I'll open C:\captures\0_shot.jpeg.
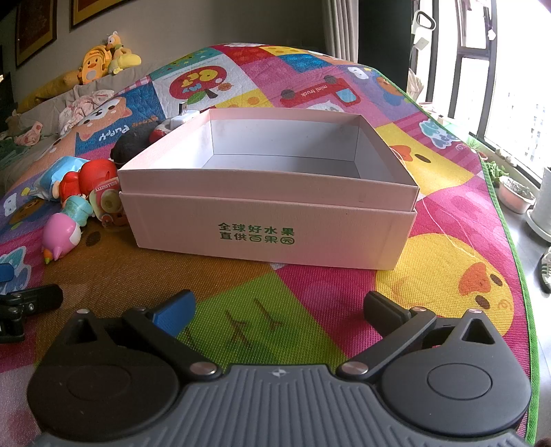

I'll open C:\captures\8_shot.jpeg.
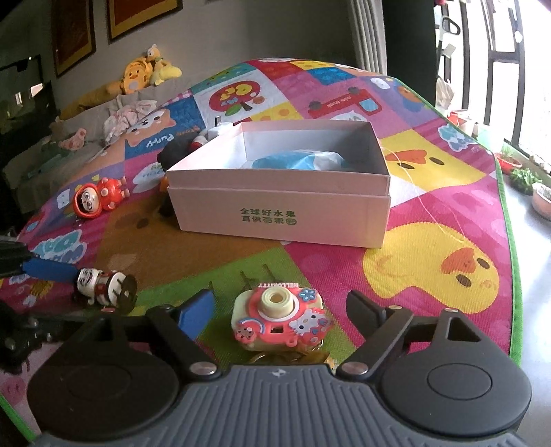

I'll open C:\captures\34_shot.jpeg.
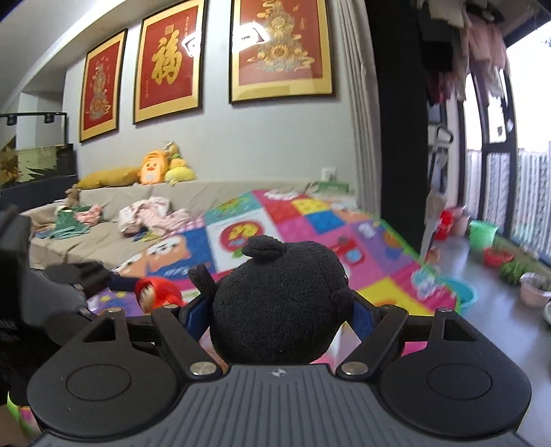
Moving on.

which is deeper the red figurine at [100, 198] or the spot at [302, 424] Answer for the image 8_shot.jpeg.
Probably the red figurine at [100, 198].
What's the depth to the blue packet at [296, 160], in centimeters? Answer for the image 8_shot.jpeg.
Approximately 26.4 cm.
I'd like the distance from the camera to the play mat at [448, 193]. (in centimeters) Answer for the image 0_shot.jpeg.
It's 26.8 cm away.
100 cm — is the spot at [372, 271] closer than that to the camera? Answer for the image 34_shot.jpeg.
Yes.
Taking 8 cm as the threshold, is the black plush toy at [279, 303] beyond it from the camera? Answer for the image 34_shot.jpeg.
Yes.
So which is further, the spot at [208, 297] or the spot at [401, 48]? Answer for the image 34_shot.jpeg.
That's the spot at [401, 48].
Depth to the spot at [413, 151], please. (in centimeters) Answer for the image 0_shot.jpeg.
Maybe 37.9 cm.
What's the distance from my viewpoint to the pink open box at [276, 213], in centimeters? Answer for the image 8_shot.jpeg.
Around 21.4 cm.
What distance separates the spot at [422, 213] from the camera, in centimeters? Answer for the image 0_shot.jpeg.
Roughly 22.8 cm from the viewpoint.
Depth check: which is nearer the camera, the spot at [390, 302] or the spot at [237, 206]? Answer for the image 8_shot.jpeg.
Going with the spot at [390, 302].
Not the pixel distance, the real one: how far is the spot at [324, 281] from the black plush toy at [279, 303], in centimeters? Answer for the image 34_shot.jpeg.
approx 2.3 cm
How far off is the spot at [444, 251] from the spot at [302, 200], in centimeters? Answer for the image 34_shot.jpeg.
Straight line: 212.1 cm.
